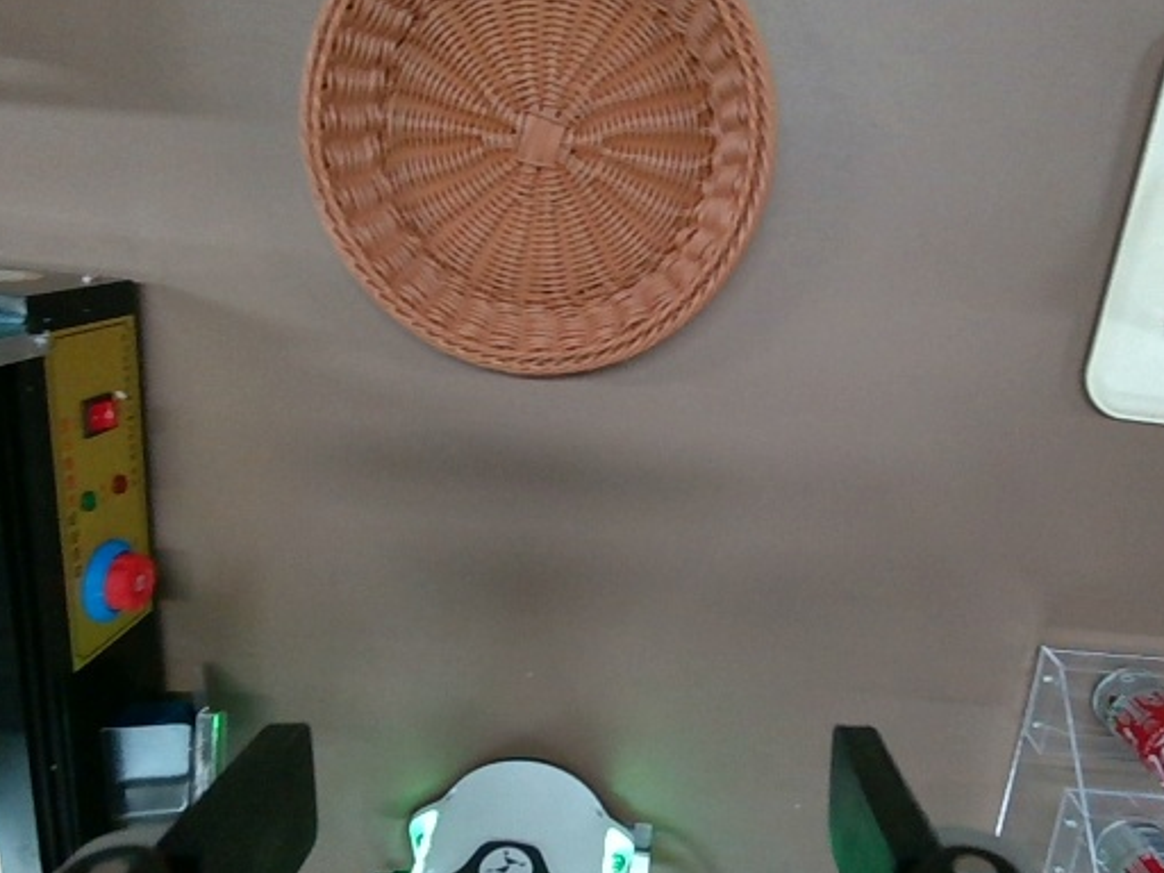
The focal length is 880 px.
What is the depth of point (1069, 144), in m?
0.587
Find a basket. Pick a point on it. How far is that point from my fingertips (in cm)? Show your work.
Where the fingertips would meet: at (579, 739), depth: about 16.3 cm
Basket: at (539, 110), depth: about 57.4 cm
Forward = object depth - fingertip depth = 57.4 - 16.3 = 41.1 cm
Right of the fingertips: about -5.6 cm
Down from the fingertips: about -27.9 cm
Straight-line distance = sqrt(forward^2 + right^2 + down^2) = sqrt(41.1^2 + (-5.6)^2 + (-27.9)^2) = 50.0 cm
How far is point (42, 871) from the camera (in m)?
0.611
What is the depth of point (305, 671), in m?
0.709
